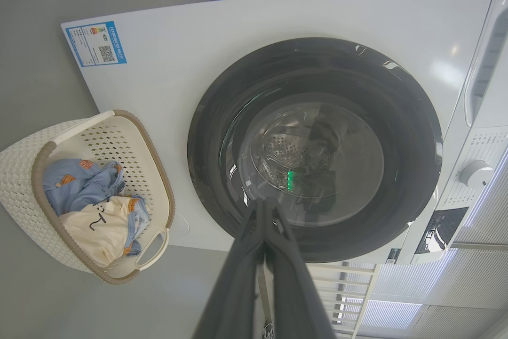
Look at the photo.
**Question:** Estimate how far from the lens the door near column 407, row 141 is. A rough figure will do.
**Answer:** 39 cm.

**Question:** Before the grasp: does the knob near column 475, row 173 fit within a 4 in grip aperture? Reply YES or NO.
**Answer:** YES.

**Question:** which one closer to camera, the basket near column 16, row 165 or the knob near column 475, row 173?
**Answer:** The basket.

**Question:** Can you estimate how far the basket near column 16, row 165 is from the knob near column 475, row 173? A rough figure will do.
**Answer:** 71 cm.

